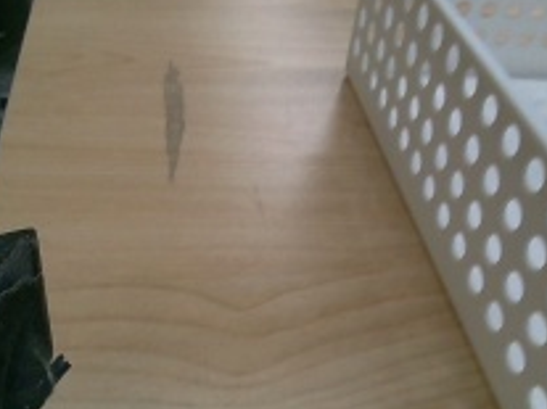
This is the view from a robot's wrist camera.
Prompt: Estimate depth: the white basket near <506, 228>. (Unit: inches)
Response: 6.7in

Prompt: Estimate depth: pixel <231, 162>. (Unit: inches)
Response: 9.7in

Prompt: Estimate depth: pixel <59, 125>. (Unit: inches)
Response: 9.8in

